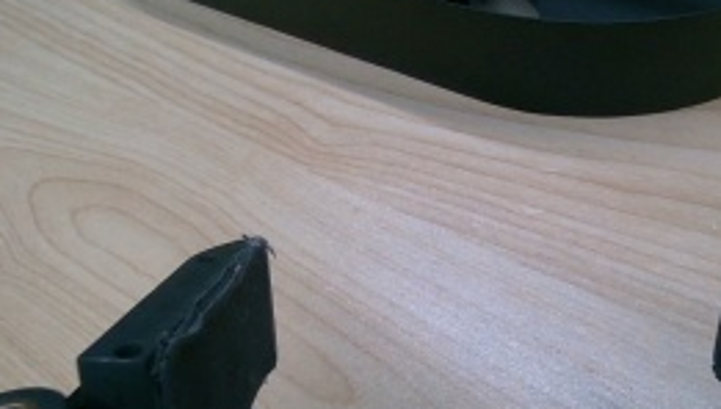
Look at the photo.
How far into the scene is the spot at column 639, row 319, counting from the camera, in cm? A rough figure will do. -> 12 cm
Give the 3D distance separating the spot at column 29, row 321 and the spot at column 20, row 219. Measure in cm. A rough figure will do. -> 4 cm
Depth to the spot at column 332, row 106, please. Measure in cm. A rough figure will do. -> 19 cm
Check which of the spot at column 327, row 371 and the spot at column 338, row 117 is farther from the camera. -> The spot at column 338, row 117
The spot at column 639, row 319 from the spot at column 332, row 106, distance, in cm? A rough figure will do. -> 11 cm
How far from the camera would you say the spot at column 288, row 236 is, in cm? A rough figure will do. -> 16 cm
